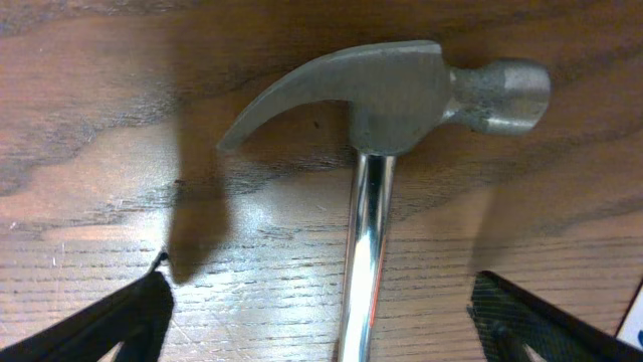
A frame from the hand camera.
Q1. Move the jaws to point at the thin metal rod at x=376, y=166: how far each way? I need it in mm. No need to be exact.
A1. 14 right; 41 up

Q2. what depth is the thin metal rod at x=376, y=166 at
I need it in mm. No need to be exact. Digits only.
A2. 80

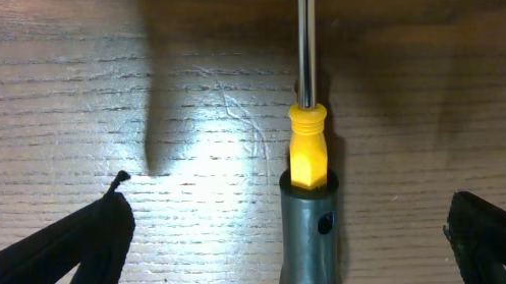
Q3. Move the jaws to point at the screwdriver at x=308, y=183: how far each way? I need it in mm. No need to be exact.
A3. 6 right; 10 up

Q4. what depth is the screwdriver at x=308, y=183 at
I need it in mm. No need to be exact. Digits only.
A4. 94

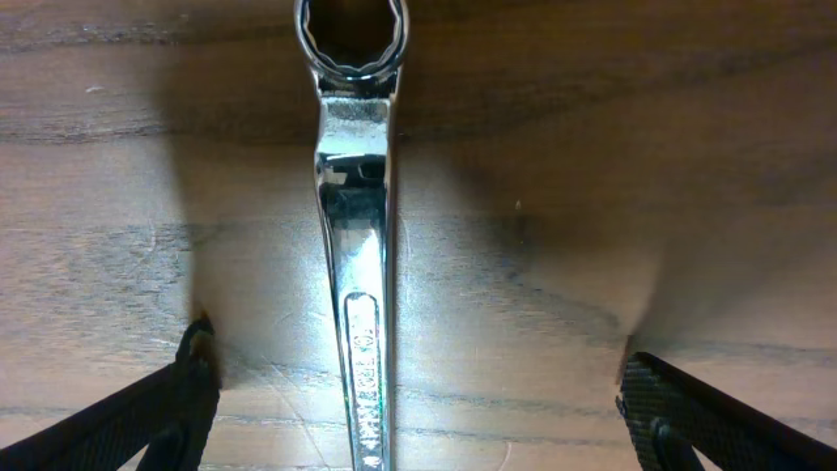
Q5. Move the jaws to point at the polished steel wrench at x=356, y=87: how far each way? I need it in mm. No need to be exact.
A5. 8 left; 65 up

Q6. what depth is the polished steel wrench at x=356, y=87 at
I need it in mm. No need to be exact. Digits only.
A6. 61

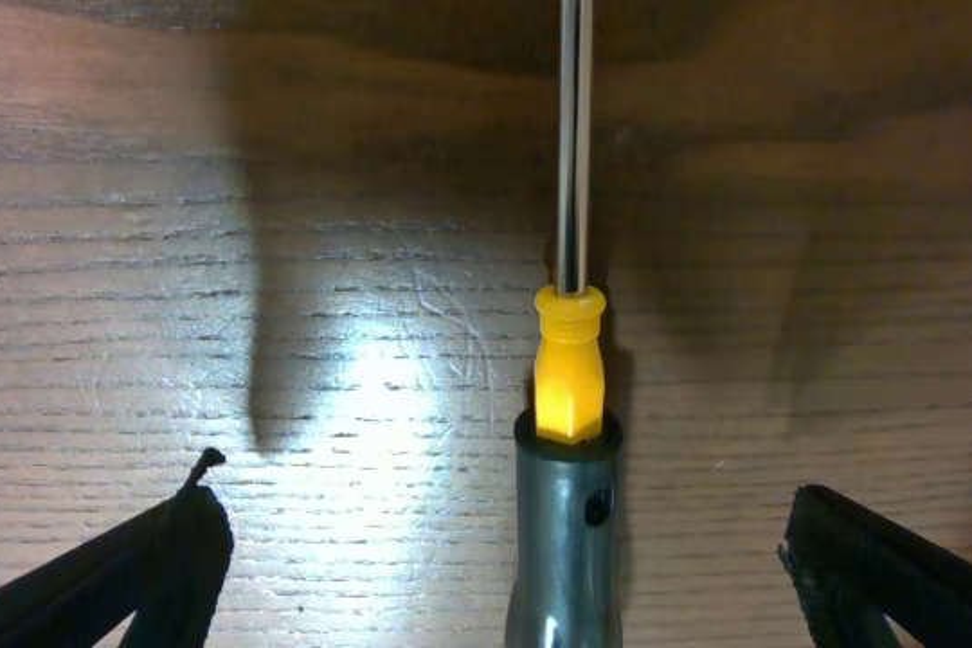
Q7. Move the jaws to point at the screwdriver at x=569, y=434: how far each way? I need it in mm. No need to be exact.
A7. 11 right; 17 up

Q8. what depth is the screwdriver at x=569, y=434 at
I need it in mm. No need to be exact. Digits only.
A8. 91

